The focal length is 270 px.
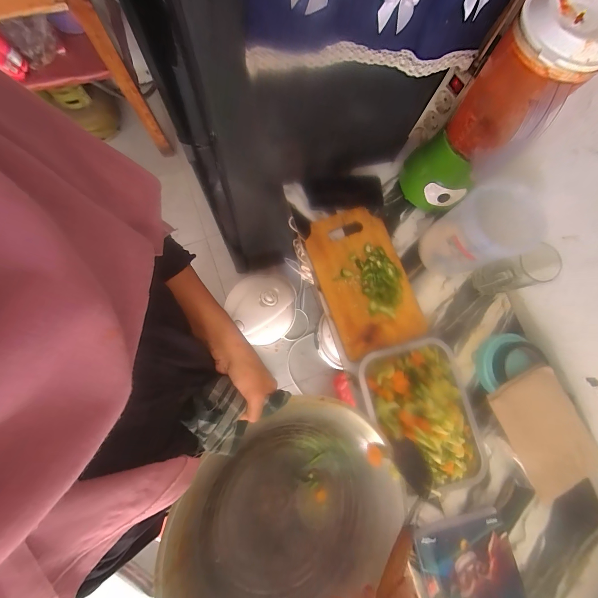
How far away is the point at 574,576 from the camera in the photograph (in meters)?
0.487

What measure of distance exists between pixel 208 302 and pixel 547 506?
0.692 meters

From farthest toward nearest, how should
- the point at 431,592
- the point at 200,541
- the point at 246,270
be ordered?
the point at 246,270 → the point at 431,592 → the point at 200,541

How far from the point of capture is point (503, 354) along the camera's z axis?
0.536 m

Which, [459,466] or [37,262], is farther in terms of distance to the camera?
[459,466]

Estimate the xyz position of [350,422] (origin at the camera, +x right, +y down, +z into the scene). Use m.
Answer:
(0.084, 0.202, 0.449)

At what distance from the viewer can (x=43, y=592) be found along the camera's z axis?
139 millimetres

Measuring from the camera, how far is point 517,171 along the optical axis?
1.450 feet

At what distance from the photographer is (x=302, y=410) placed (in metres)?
0.443

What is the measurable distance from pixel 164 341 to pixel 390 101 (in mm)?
671

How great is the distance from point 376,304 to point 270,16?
17.71 inches

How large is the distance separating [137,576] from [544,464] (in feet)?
4.548

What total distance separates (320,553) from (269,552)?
8.9 centimetres

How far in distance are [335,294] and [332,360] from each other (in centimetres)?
56.4

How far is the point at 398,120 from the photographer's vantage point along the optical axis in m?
0.640

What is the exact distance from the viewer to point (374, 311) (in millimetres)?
532

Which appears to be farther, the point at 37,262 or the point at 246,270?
the point at 246,270

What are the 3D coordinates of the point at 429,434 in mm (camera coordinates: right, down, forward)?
(208, 215, 435)

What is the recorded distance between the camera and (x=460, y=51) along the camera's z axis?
1.404ft

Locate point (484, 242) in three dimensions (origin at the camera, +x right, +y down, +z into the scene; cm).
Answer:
(28.8, -8.7, 42.6)

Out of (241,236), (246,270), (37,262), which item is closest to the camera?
(37,262)

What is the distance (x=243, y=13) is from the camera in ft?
1.147

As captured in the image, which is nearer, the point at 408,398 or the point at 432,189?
the point at 408,398
